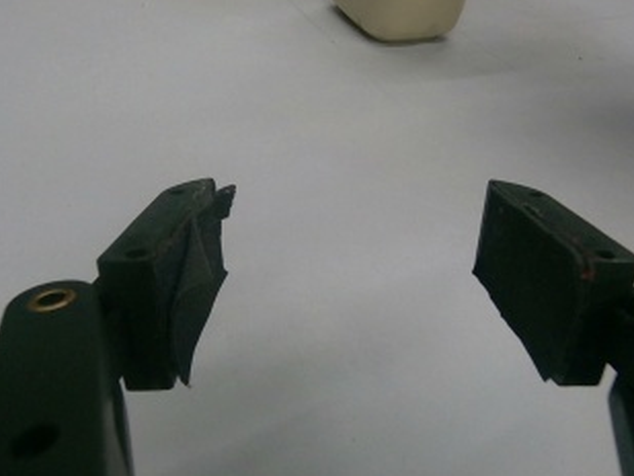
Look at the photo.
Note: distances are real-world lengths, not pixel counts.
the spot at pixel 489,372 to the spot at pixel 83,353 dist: 135 mm
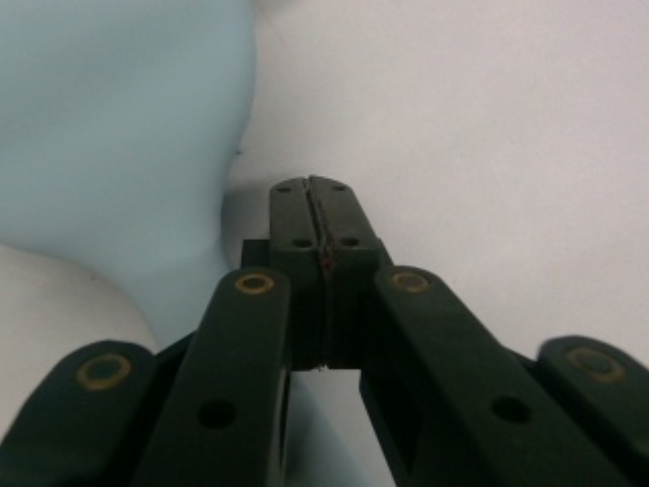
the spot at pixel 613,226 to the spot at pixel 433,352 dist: 97 mm
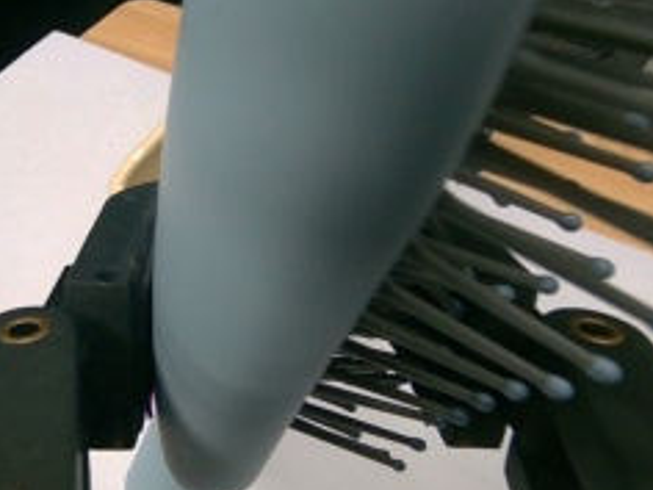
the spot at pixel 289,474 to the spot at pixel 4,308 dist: 197 mm
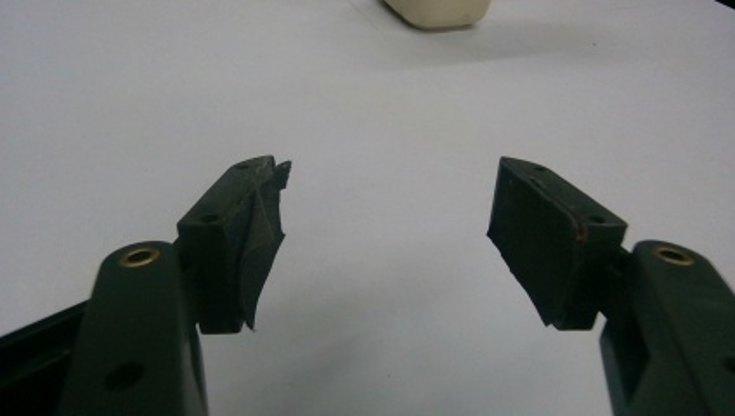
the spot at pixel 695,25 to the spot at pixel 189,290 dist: 589 mm
